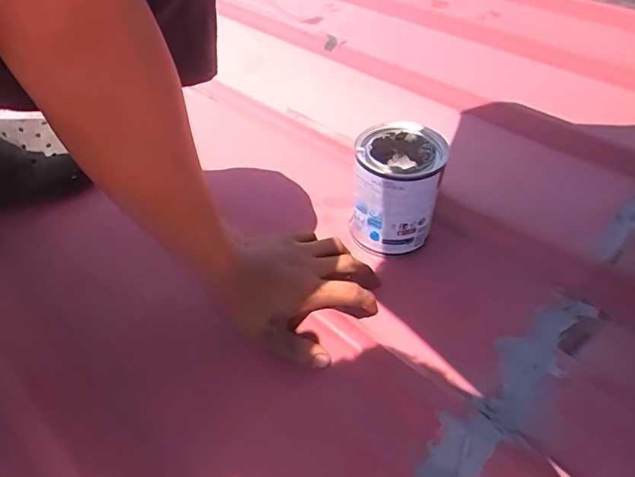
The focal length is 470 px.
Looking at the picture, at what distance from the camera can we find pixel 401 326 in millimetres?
423

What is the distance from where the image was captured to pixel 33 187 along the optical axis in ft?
1.665

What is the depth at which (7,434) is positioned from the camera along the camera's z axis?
344 mm

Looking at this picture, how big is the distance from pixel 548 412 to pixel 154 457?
29.8cm

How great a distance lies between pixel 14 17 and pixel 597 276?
471mm

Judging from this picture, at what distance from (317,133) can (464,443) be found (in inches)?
15.59

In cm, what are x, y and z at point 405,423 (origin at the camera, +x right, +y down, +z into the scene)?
(6.5, 13.8, 35.6)

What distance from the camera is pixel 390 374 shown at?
376 mm

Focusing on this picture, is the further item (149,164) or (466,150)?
(466,150)

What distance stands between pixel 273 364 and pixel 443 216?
9.74 inches

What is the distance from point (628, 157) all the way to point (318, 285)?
429mm

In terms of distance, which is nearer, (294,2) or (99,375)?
(99,375)

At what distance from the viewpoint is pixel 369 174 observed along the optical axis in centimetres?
42.0

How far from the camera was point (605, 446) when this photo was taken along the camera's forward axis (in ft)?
1.176

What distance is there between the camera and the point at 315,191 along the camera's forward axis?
1.804 feet

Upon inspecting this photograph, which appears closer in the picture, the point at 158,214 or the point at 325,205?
the point at 158,214

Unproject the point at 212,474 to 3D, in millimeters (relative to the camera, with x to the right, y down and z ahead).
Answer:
(-76, 170, 333)

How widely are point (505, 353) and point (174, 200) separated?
291 mm

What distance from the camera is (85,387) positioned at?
1.164 feet

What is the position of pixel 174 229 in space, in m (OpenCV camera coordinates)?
(-0.102, -0.007, 0.327)

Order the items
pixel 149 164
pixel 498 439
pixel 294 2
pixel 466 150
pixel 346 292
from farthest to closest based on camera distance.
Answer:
pixel 294 2 → pixel 466 150 → pixel 346 292 → pixel 498 439 → pixel 149 164

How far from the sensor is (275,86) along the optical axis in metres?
0.788

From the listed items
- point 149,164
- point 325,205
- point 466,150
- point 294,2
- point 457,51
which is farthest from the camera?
point 294,2
